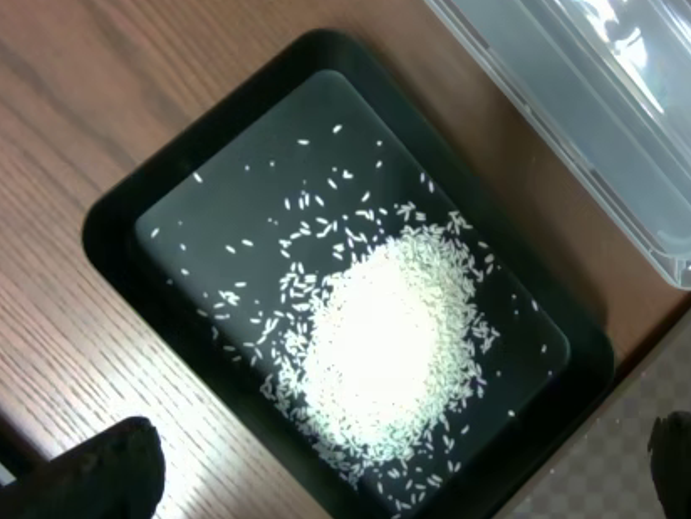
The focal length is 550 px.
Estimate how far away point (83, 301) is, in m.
0.317
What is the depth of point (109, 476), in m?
0.079
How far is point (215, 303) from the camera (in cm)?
32.5
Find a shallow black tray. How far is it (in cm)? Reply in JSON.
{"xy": [203, 193], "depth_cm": 32.6}
